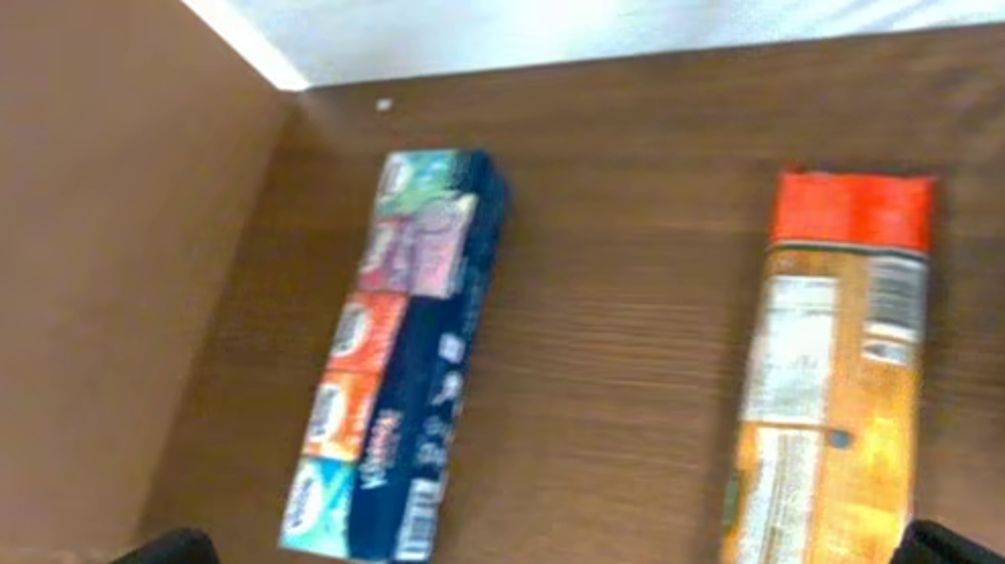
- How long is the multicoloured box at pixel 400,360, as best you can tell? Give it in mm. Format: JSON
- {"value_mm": 262}
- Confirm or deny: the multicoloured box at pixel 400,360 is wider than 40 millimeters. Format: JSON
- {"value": true}
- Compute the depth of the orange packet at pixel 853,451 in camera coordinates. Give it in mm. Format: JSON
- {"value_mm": 315}
